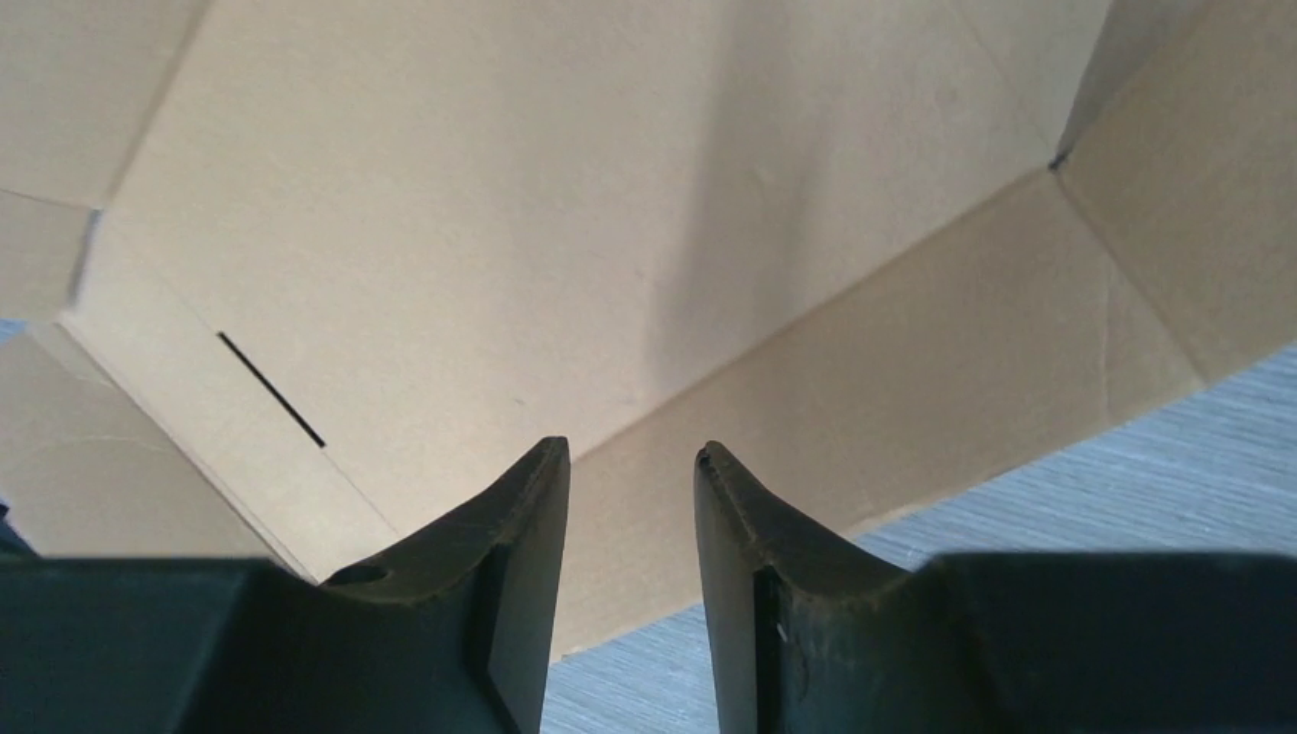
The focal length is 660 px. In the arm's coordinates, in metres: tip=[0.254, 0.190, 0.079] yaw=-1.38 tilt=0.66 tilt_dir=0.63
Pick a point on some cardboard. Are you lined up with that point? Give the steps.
Cardboard: pixel (623, 233)
Spot straight below the gripper: (699, 373)
Offset right in the image ≈ -0.025 m
Offset up in the image ≈ 0.044 m
Image right, in the arm's axes = (cos(yaw), sin(yaw)) = (cos(-1.38), sin(-1.38)) = (0.190, -0.982)
Image up, in the arm's axes = (-sin(yaw), cos(yaw)) = (0.982, 0.190)
Move = offset right × image right + offset up × image up = -0.025 × (0.190, -0.982) + 0.044 × (0.982, 0.190) = (0.038, 0.033) m
New position = tip + move = (0.254, 0.190) + (0.038, 0.033) = (0.292, 0.223) m
Distance to move = √(0.038² + 0.033²) = 0.050 m
Lined up (within 0.02 m)? 0.050 ≥ 0.02, so no
